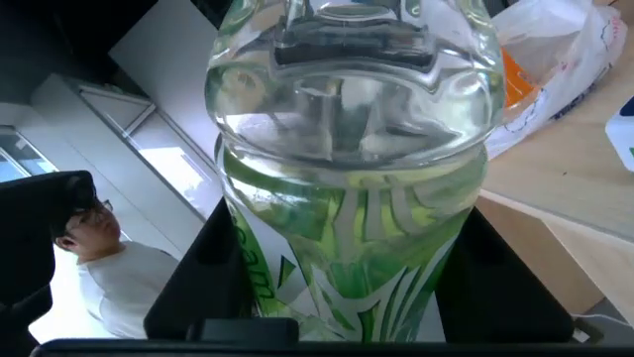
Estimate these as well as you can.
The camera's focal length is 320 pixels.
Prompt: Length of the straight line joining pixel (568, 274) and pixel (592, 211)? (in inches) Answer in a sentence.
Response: distance from pixel (568, 274) to pixel (592, 211) is roughly 46.5 inches

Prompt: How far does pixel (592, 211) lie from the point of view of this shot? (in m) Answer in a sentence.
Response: Pixel (592, 211) appears at a camera distance of 0.297 metres.

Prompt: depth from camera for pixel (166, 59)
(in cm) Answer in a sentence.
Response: Looking through the camera, pixel (166, 59) is about 357.5 centimetres away.

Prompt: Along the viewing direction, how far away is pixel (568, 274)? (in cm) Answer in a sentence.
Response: The camera is separated from pixel (568, 274) by 119.8 centimetres.

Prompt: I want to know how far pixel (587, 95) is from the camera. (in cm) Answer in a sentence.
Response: In this image, the depth of pixel (587, 95) is roughly 43.0 centimetres.

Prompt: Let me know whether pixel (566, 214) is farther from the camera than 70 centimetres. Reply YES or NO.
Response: NO.

